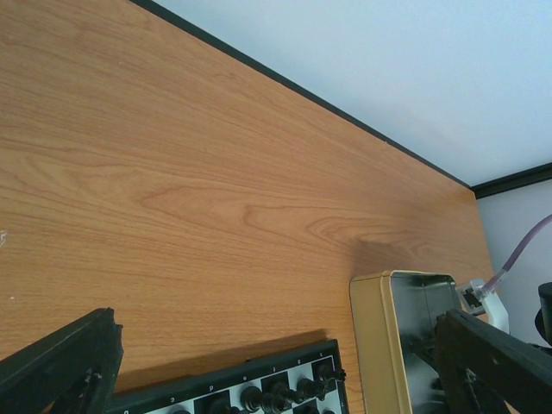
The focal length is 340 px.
Where along the depth axis is the bench at (216, 198), counting from the camera? Use cm. A rough figure will do. Number only.
34
Q: distance between the spot at (454, 176) and the bench at (216, 198)? Use cm. A rough figure will do. Number only.
70
Tell me whether the spot at (361, 21) is closer to the camera than the spot at (79, 341).
No
Farther one, the spot at (454, 176) or the spot at (191, 80)?
spot at (454, 176)
Please report the distance between the lens and the spot at (357, 398). Use cm. A rough figure will do. Number only.
38
How far would I have to move to get from the spot at (50, 72) to the spot at (445, 367) in a straight line? Use cm. A rough figure will do. Number only.
32
